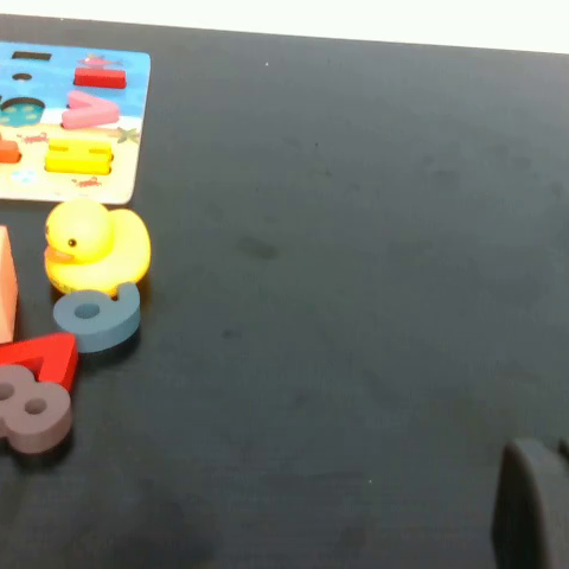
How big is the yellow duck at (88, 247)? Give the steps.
Physical size: about 4.3 cm
Opposite edges: (48, 247), (149, 247)
Size in pixels = 149 - 48 = 101 px
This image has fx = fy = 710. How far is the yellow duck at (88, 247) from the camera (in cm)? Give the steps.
Distance from the camera = focal length * physical size / size in pixels = 710 * 4.3 / 101 = 30.2 cm
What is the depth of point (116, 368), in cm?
28.0
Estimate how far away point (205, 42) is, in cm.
49.4
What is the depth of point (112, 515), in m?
0.24
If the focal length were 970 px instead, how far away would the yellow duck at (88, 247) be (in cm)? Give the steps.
Distance from the camera = focal length * physical size / size in pixels = 970 * 4.3 / 101 = 41.3 cm
